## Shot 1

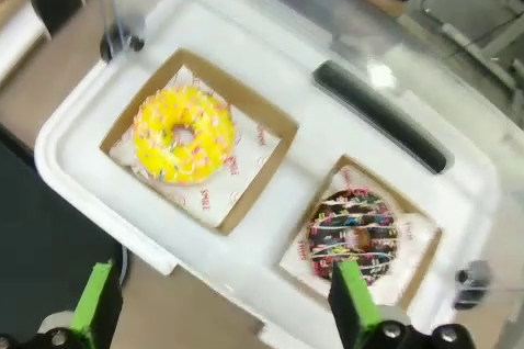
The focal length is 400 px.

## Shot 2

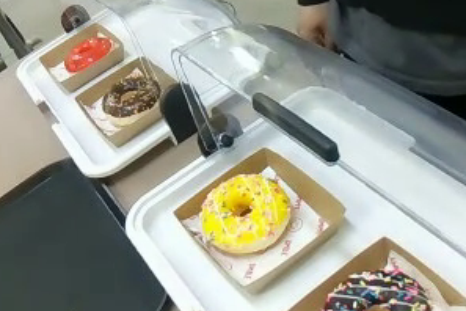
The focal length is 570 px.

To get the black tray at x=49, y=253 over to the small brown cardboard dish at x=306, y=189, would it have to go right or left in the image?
right
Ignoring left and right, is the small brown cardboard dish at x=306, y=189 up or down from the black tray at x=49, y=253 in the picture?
up
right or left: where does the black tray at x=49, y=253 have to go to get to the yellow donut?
right
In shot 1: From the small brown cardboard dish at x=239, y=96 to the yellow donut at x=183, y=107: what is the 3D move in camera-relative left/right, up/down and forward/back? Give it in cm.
5.2 left; 1.3 down; 2.6 back
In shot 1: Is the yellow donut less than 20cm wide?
Yes.
